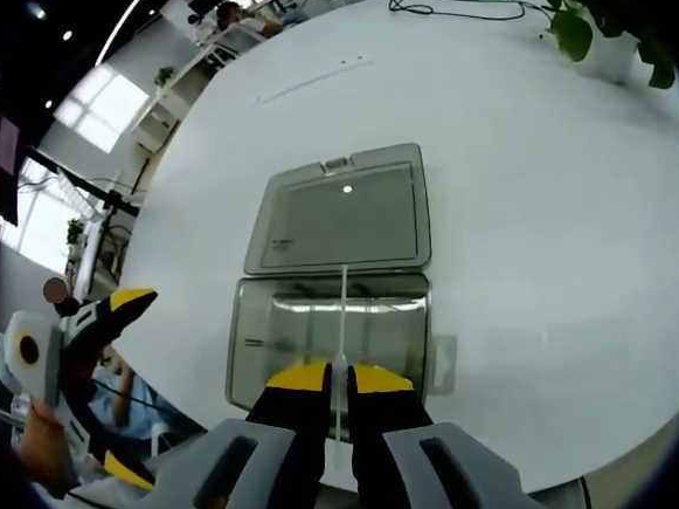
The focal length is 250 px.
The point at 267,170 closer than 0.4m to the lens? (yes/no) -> Yes.
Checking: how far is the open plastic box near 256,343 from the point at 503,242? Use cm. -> Just about 23.4cm.
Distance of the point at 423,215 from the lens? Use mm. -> Looks like 170mm.
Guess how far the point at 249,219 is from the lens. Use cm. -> 29.9cm or so.
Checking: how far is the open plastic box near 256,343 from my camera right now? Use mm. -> Looks like 215mm.
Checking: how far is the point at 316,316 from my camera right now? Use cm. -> 21.5cm or so.
